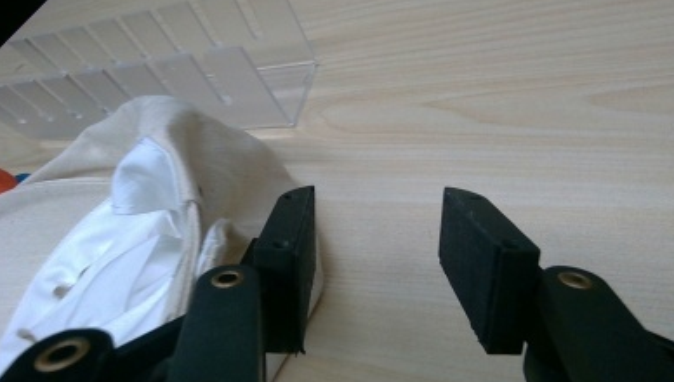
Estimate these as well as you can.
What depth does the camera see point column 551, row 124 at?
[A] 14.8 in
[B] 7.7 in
[B]
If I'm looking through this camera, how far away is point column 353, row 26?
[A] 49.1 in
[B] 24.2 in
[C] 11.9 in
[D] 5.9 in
[C]
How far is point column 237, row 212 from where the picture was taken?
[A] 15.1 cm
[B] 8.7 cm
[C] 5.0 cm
[A]
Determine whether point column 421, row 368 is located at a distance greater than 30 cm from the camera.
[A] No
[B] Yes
[A]
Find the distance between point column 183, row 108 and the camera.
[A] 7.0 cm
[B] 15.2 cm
[B]
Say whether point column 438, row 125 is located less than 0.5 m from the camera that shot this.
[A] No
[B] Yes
[B]
